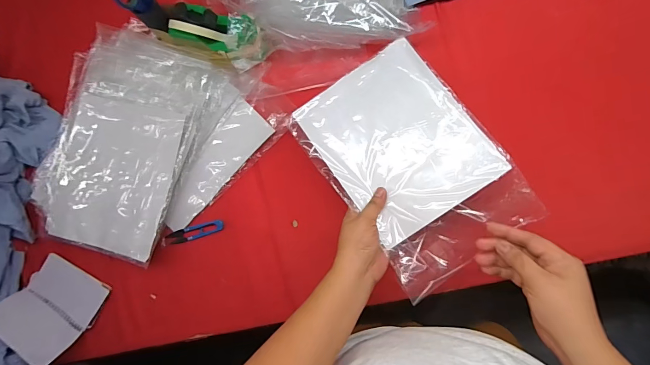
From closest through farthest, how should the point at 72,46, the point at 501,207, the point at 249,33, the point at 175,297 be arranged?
the point at 501,207 → the point at 249,33 → the point at 175,297 → the point at 72,46

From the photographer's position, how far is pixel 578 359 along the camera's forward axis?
0.347 meters

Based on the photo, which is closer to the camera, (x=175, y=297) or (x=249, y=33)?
(x=249, y=33)

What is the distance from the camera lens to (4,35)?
0.726 m

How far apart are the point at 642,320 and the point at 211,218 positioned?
1.243m

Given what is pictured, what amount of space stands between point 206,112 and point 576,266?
1.881ft

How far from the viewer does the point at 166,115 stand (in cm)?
60.5

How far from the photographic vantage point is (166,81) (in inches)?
24.02

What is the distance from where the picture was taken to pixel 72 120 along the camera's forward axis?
63.9 centimetres

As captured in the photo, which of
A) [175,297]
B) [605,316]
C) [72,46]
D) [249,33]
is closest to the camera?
[249,33]

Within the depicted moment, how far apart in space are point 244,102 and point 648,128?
2.186 feet

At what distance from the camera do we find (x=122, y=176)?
617mm

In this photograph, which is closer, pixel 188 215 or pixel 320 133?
pixel 320 133

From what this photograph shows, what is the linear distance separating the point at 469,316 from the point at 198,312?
2.703 ft

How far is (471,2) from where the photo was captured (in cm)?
59.9

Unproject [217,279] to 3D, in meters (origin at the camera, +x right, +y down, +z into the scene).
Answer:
(-0.186, 0.168, 0.604)

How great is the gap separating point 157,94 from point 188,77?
74mm

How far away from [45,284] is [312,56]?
2.092 feet

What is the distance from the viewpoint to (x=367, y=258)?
1.481 feet

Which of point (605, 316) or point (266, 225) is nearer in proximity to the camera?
point (266, 225)

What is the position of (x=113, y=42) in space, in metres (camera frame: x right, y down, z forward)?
(-0.385, -0.255, 0.639)

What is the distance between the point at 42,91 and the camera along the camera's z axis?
2.291ft

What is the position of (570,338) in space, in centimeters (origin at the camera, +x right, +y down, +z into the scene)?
(24.7, 15.7, 35.3)
